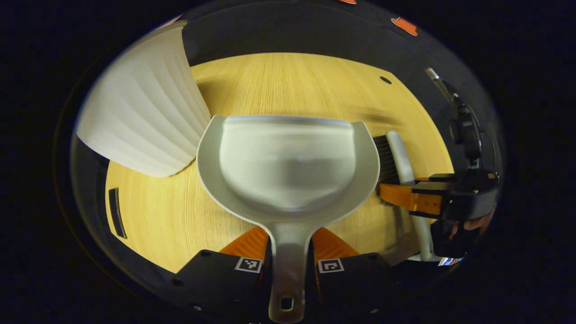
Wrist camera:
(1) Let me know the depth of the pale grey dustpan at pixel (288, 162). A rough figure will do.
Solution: Approximately 7 in.
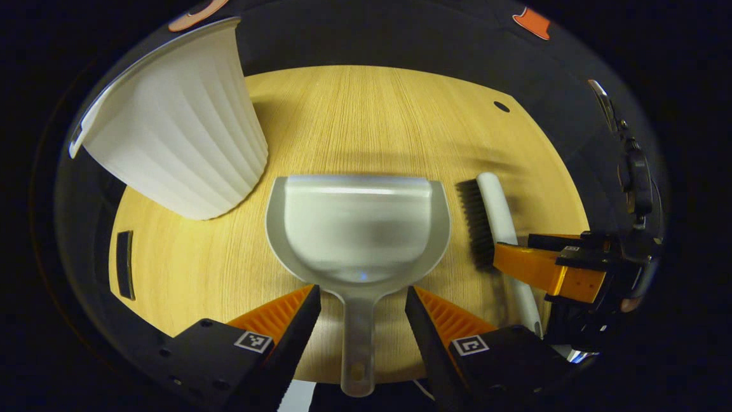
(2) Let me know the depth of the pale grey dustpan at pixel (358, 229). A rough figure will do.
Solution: Approximately 8 in.
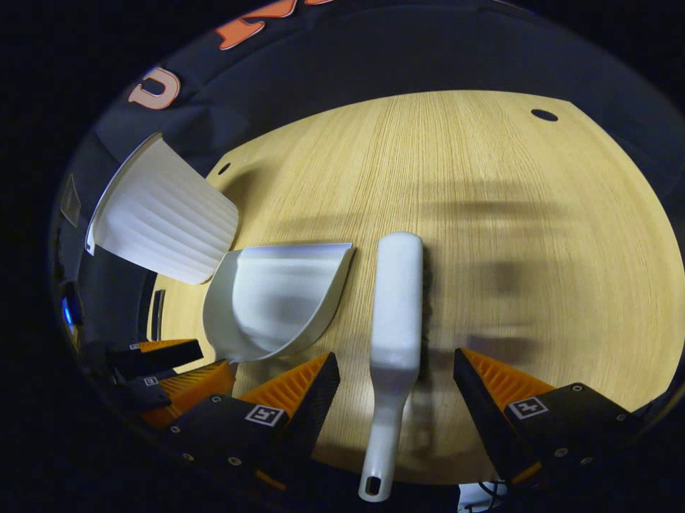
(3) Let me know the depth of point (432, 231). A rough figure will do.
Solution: Approximately 8 in.
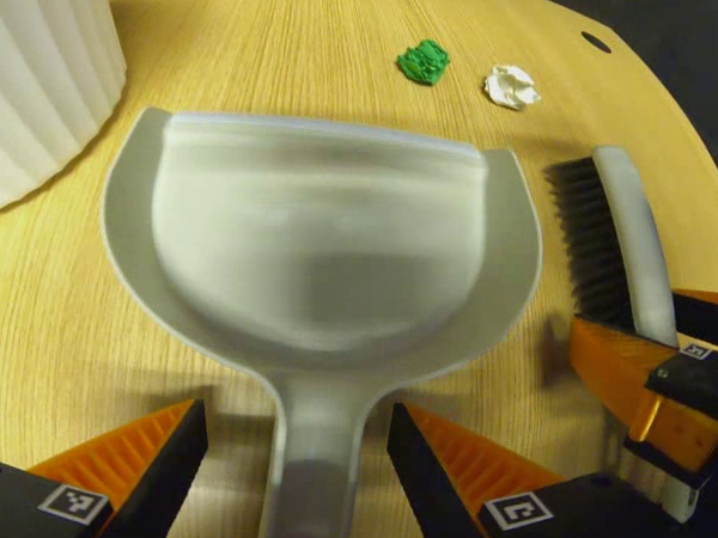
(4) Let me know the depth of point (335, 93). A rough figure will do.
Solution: Approximately 9 in.
